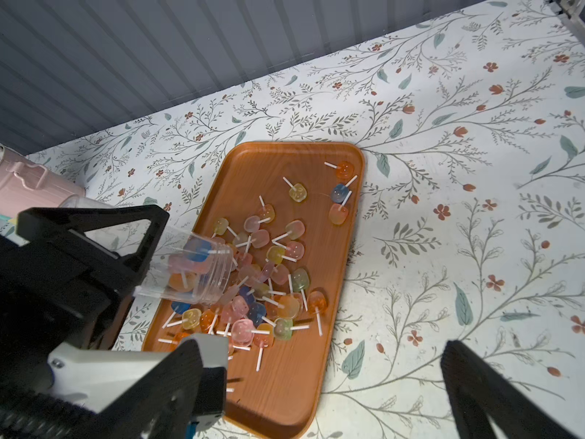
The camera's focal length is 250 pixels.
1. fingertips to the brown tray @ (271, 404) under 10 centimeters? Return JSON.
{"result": false}
